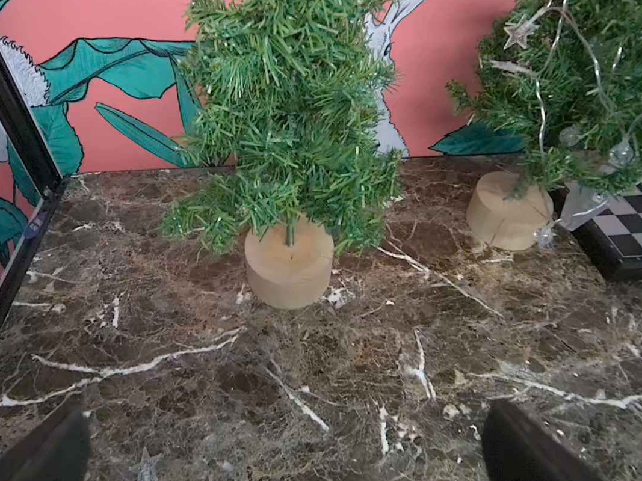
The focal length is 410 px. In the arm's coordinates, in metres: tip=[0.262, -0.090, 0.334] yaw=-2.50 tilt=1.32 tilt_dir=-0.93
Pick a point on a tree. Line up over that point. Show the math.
Tree: at (286, 74)
Going straight down, the gripper lands: below the image
Gap right in the image ≈ 0.004 m
Gap up in the image ≈ 0.226 m
Image right, in the arm's axes = (cos(yaw), sin(yaw)) = (cos(-2.50), sin(-2.50)) = (-0.801, -0.598)
Image up, in the arm's axes = (-sin(yaw), cos(yaw)) = (0.598, -0.801)
Move = gap right · image right + gap up · image up = 0.004 · (-0.801, -0.598) + 0.226 · (0.598, -0.801) = (0.132, -0.183) m
New position = tip + move = (0.262, -0.090) + (0.132, -0.183) = (0.394, -0.273) m
Distance to move = √(0.132² + (-0.183)²) = 0.226 m
Lined up already (within 0.02 m)? 0.226 ≥ 0.02, so no
